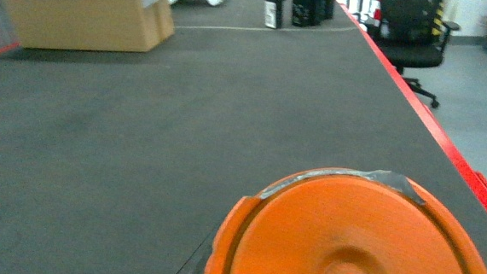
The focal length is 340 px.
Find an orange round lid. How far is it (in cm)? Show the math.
Pixel: (339, 256)
Endpoints: (211, 257), (479, 257)
Size in pixels = 479 - 211 = 268 px
Real size ≈ 5.3 cm
Depth = focal length * real size / size in pixels = 340 * 5.3 / 268 = 6.7 cm
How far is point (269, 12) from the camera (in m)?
1.408
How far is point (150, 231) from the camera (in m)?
0.455
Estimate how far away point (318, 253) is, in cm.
7.0
